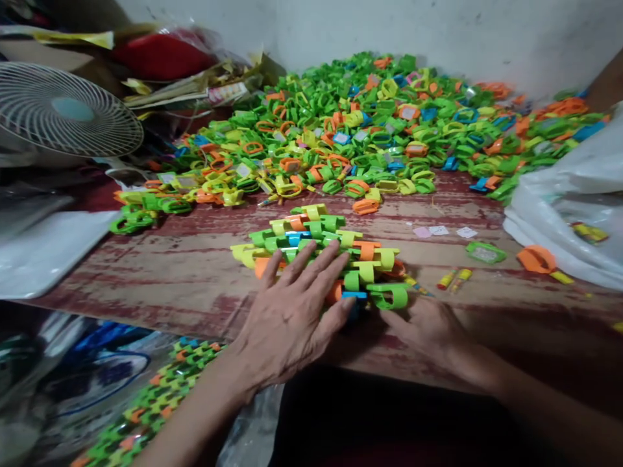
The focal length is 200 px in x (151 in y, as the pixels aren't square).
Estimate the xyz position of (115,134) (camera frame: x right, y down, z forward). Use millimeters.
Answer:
(-454, -311, 570)

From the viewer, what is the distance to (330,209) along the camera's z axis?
47.5 cm

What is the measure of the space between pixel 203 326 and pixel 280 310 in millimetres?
216

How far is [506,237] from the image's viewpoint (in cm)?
32.5

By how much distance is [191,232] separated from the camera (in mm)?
504

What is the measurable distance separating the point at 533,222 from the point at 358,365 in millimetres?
406

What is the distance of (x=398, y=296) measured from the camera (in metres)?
0.186

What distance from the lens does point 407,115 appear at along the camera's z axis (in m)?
0.513

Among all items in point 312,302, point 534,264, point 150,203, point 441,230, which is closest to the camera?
point 312,302

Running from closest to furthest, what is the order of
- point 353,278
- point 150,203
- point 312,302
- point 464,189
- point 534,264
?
point 312,302 < point 353,278 < point 534,264 < point 464,189 < point 150,203

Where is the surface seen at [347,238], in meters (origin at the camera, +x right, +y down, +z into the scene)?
(0.047, 0.008, 0.258)

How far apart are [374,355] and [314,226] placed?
0.231 meters

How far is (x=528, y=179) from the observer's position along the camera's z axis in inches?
11.85

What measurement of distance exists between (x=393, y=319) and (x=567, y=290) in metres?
0.287

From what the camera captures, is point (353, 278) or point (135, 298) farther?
point (135, 298)

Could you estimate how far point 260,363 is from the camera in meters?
0.164

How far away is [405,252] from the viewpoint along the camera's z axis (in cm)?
34.6

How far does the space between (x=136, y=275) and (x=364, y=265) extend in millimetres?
447

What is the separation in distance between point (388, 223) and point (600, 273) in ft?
1.087

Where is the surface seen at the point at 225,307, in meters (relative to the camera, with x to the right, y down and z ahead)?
(-0.131, 0.155, 0.347)

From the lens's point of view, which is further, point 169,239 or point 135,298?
point 169,239

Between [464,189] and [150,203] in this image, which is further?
[150,203]

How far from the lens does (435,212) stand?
1.336ft
